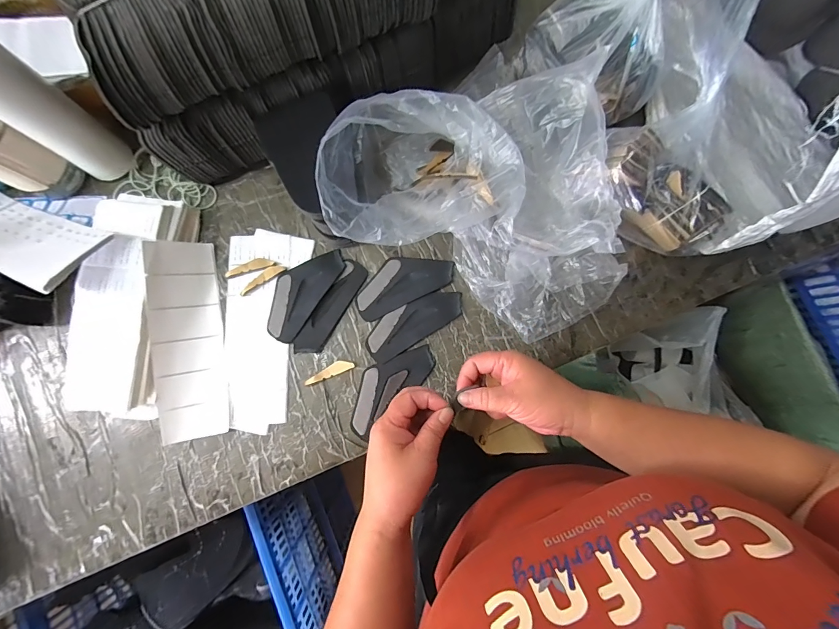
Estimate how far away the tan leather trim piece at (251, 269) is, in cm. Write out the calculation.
Edge pixels: (225, 275), (275, 261)
True span ≈ 7.1 cm
Span in pixels = √((275 − 225)² + (275 − 261)²) = 52 px
Focal length ≈ 370 px
Distance from the camera = focal length × true span ÷ span in pixels = 370 × 7.1 ÷ 52 = 50.5 cm
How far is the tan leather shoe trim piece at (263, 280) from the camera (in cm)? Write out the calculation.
Edge pixels: (240, 293), (284, 266)
True span ≈ 7.0 cm
Span in pixels = √((284 − 240)² + (293 − 266)²) = 52 px
Distance from the camera = focal length × true span ÷ span in pixels = 370 × 7.0 ÷ 52 = 49.8 cm
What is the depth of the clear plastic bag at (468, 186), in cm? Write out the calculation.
Edge pixels: (320, 205), (619, 205)
True span ≈ 37.8 cm
Span in pixels = 619 − 320 = 299 px
Distance from the camera = focal length × true span ÷ span in pixels = 370 × 37.8 ÷ 299 = 46.8 cm
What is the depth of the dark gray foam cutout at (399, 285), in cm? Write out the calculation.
Edge pixels: (357, 309), (453, 263)
True span ≈ 14.7 cm
Span in pixels = √((453 − 357)² + (309 − 263)²) = 106 px
Distance from the camera = focal length × true span ÷ span in pixels = 370 × 14.7 ÷ 106 = 51.3 cm
